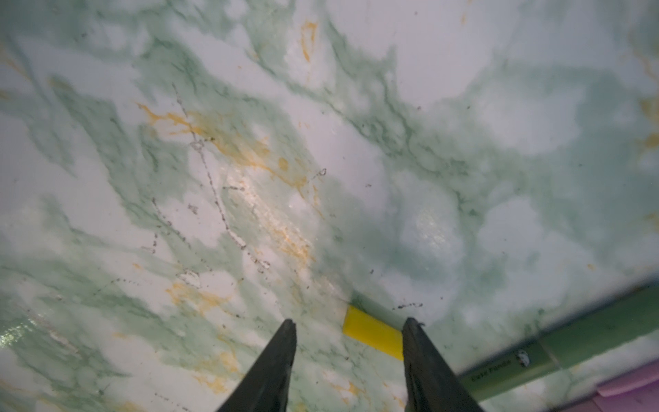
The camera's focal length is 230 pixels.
[request] If I want the fingers aimed exactly at the dark green pen at (588, 339), how do I shift them without going forward? Round it.
[reply] 11 cm right and 1 cm down should do it.
[request] The yellow pen cap at (371, 335) right of the gripper?
[reply] Yes.
[request] Along the gripper frame's vertical axis, how far is the yellow pen cap at (371, 335) from where the gripper points? Round it.
[reply] That's 2 cm down, gripper frame.
[request] What's the camera's distance to the dark green pen at (588, 339)? Round it.
[reply] Close to 10 cm.
